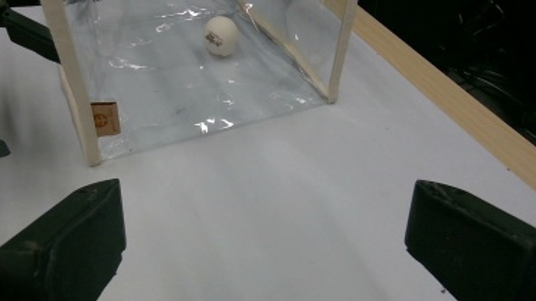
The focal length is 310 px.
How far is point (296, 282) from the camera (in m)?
0.21
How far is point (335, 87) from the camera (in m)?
0.32
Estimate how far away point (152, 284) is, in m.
0.20
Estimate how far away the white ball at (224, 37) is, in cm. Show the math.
Physical span ≈ 3.5 cm
Edges: (205, 31), (235, 41)
Span in the image = √((235 - 205)² + (41 - 31)²) = 32 px
Depth = focal length × physical span / span in the image = 310 × 3.5 / 32 = 33.9 cm
